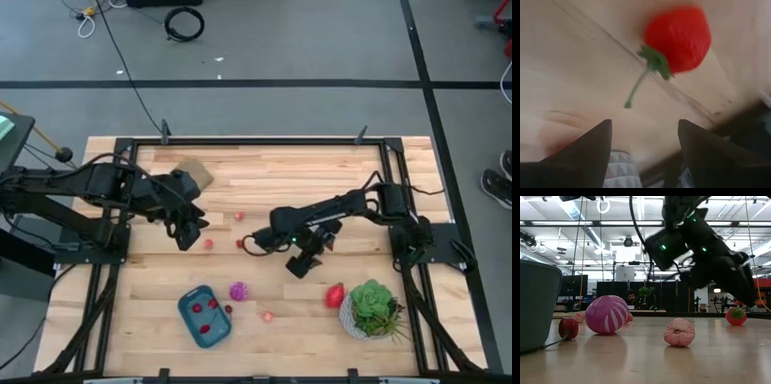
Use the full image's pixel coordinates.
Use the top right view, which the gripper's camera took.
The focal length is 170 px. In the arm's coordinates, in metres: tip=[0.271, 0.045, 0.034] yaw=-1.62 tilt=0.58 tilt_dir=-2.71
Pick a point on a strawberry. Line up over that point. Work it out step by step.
Strawberry: pixel (677, 38)
Going straight down, the gripper lands at: (627, 74)
Error right in the picture ≈ 0.017 m
Error up in the picture ≈ 0.050 m
Picture right, in the arm's axes = (cos(yaw), sin(yaw)) = (cos(-1.62), sin(-1.62)) = (-0.049, -0.999)
Picture up, in the arm's axes = (-sin(yaw), cos(yaw)) = (0.999, -0.049)
Move = error right · picture right + error up · picture up = 0.017 · (-0.049, -0.999) + 0.050 · (0.999, -0.049) = (0.049, -0.019) m
New position = tip + move = (0.271, 0.045) + (0.049, -0.019) = (0.320, 0.026) m
Length of the move = √(0.049² + (-0.019)²) = 0.053 m
Lined up to begin with (within 0.02 m)? 0.053 ≥ 0.02, so no
